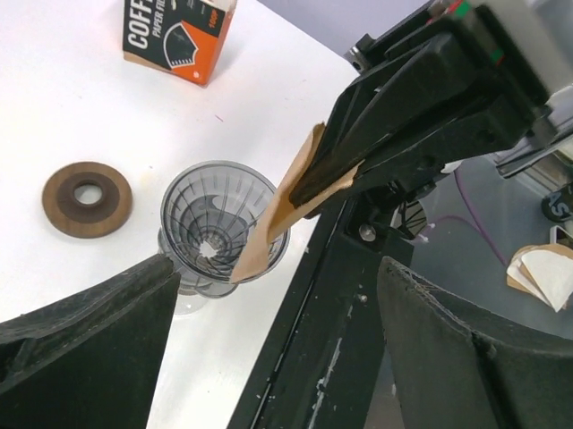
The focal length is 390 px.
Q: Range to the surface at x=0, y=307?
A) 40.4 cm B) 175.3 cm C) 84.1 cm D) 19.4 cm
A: A)
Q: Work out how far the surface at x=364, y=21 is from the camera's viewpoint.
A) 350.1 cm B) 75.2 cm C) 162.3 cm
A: B)
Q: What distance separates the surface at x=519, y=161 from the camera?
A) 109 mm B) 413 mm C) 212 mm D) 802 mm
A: D)
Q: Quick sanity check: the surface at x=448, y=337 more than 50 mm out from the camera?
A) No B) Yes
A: B)
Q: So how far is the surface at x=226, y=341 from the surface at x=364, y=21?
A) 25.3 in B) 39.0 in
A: A)
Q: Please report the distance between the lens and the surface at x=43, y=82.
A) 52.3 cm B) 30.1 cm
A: A)
